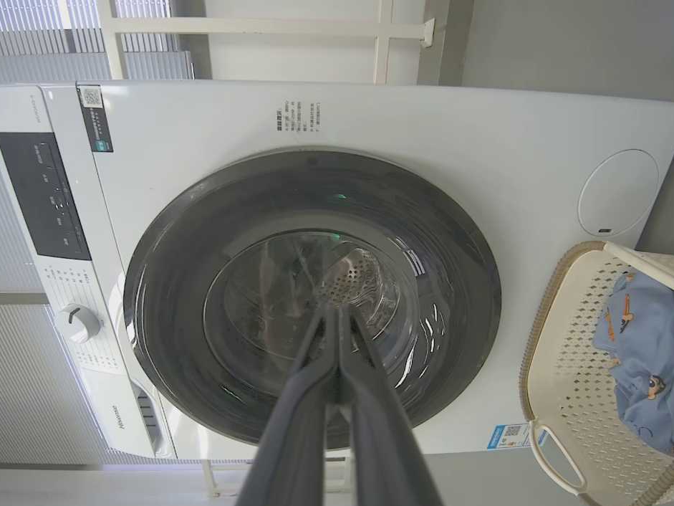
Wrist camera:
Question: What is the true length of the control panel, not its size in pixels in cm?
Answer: Approx. 14.5 cm.

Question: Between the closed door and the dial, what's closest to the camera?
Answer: The closed door.

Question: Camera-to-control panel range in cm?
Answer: Approx. 39.0 cm.

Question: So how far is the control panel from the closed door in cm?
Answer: Approx. 16.4 cm.

